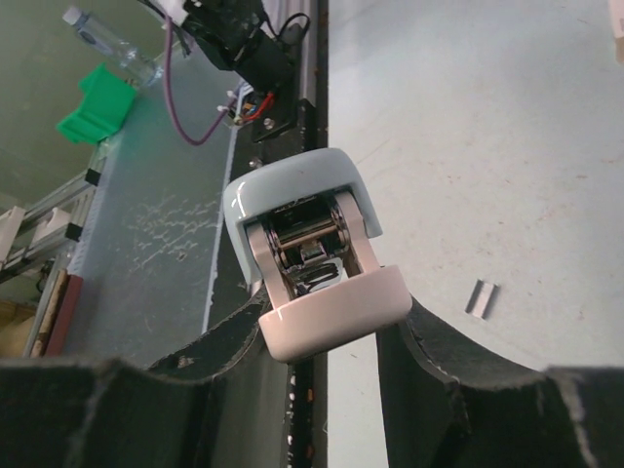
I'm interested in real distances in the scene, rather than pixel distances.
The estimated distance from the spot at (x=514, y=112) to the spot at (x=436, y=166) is 3 inches.
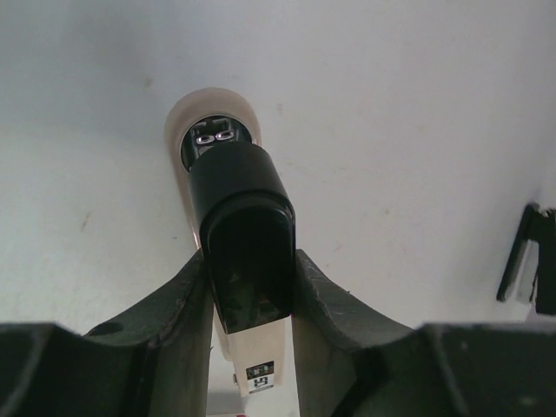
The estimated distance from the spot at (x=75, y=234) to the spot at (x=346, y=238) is 7 inches.
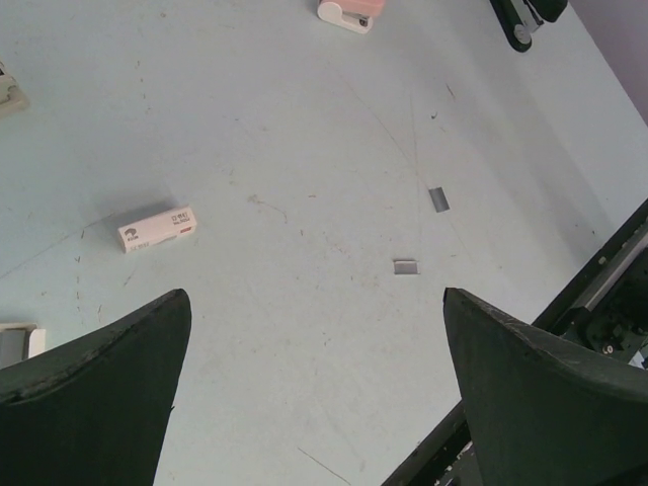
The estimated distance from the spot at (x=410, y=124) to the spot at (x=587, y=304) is 12 inches.
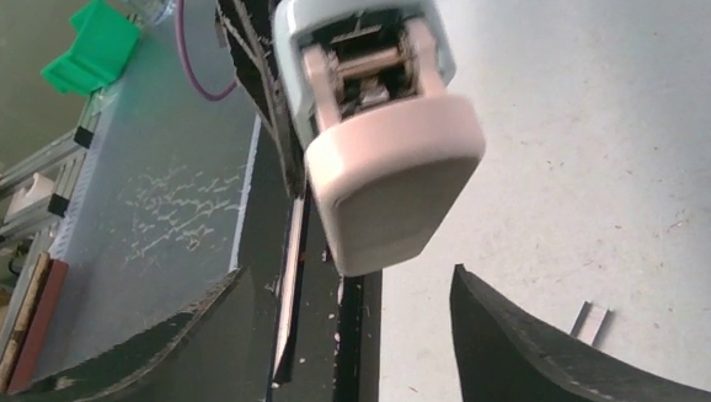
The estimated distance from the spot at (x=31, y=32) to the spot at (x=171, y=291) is 52 inches.
